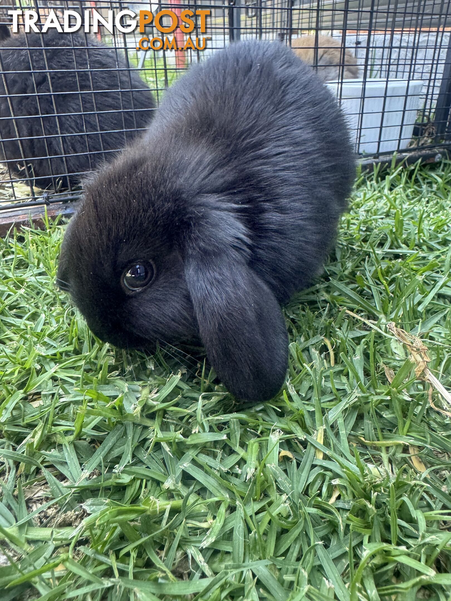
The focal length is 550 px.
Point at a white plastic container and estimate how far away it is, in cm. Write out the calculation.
Location: (374, 110)
Opposite edges: (326, 84), (412, 125)
Size in the image = √((412 − 326)² + (125 − 84)²) = 95 px
Actual size ≈ 25.0 cm
Distance = focal length × actual size / size in the image = 550 × 25.0 / 95 = 144.7 cm
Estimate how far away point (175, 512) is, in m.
0.65
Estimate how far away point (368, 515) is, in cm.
63.0
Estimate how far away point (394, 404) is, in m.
0.72
